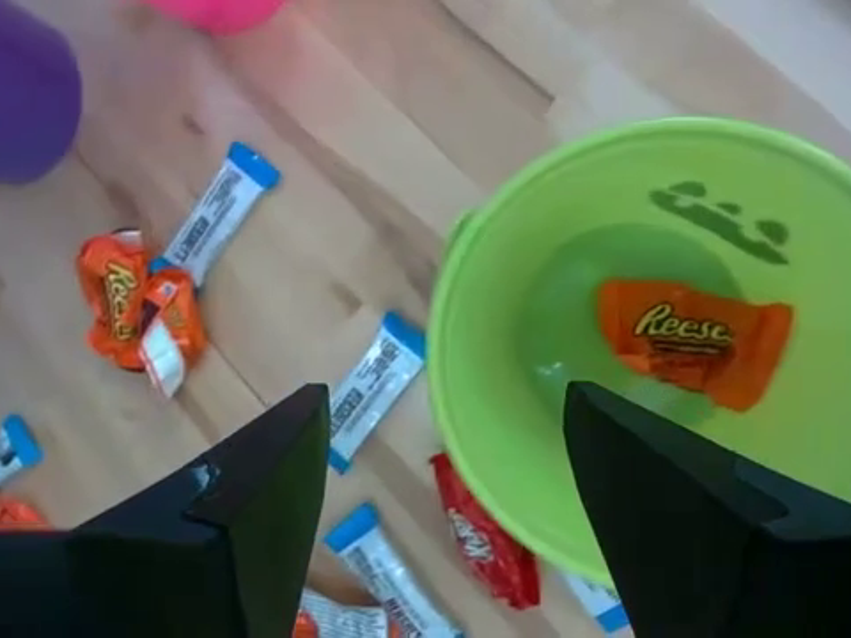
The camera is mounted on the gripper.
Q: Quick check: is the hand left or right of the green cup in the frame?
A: left
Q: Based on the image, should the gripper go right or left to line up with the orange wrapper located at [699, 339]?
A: right
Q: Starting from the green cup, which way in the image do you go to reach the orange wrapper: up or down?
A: down
